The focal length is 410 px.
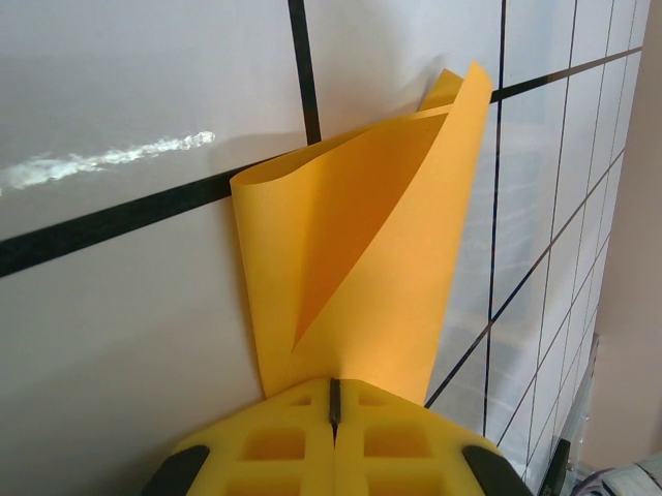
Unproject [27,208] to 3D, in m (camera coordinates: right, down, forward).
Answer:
(-0.034, -0.005, 0.046)

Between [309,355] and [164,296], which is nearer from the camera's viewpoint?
[164,296]

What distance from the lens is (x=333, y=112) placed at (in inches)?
3.23

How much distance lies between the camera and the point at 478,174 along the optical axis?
0.144 meters

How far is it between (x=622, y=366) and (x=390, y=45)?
723mm

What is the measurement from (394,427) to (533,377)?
0.864 feet

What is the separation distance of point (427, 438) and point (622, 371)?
2.383 ft

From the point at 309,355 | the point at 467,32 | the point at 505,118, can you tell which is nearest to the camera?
the point at 309,355

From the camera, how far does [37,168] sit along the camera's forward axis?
0.046 meters

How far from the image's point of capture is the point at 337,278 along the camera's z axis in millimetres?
83

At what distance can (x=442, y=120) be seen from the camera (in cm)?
9.6

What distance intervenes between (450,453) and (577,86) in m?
0.248

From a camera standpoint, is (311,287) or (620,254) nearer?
(311,287)

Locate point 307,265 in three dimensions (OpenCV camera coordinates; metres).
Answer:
(-0.004, 0.003, 0.078)

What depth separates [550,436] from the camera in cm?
41.0

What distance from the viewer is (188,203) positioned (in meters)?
0.062

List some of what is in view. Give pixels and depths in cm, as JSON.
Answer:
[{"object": "gridded tabletop", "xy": [124, 341], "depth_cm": 5.8}]

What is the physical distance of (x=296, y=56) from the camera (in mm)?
72
